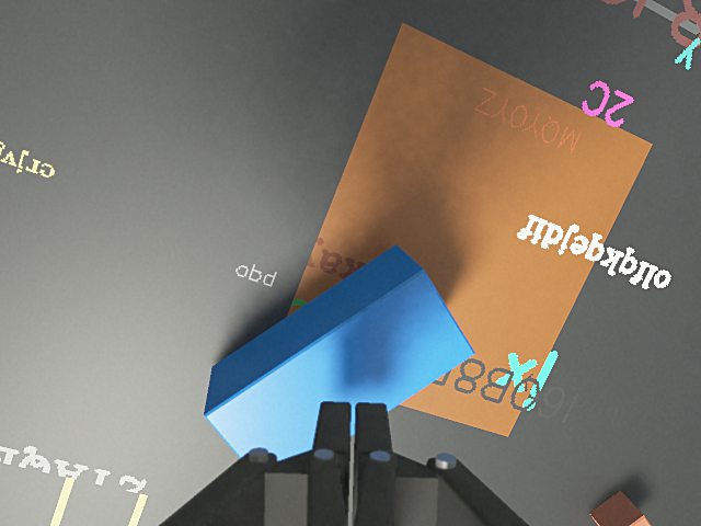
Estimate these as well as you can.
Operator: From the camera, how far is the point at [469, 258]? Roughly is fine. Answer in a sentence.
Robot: In this image, the depth of the point at [469, 258] is roughly 0.22 m.
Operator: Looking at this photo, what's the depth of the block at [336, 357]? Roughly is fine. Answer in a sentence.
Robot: The block at [336, 357] has a depth from the camera of 0.18 m.
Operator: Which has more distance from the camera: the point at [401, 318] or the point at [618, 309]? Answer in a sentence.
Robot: Ranking the point at [618, 309] and the point at [401, 318] by depth, the farther comes out as the point at [618, 309].
